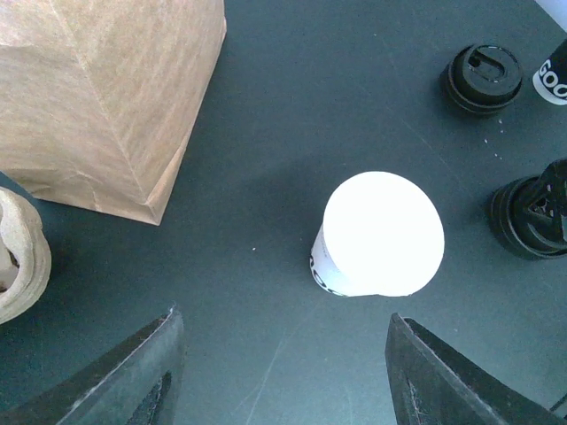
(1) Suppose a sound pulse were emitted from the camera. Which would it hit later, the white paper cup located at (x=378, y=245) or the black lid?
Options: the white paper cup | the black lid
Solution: the black lid
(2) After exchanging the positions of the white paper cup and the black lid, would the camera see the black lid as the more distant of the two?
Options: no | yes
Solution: no
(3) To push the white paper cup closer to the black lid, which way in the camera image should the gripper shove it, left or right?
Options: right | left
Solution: right
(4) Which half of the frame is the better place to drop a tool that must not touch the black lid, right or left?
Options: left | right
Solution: left
